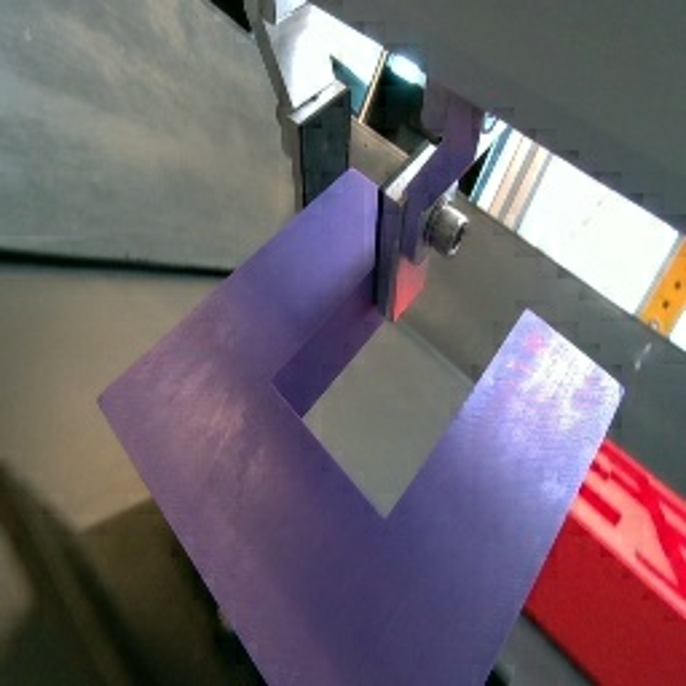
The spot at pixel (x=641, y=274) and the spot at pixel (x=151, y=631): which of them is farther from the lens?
the spot at pixel (x=641, y=274)

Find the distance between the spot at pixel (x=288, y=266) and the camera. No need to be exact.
7 inches

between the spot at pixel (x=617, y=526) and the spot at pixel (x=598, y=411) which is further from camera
the spot at pixel (x=617, y=526)

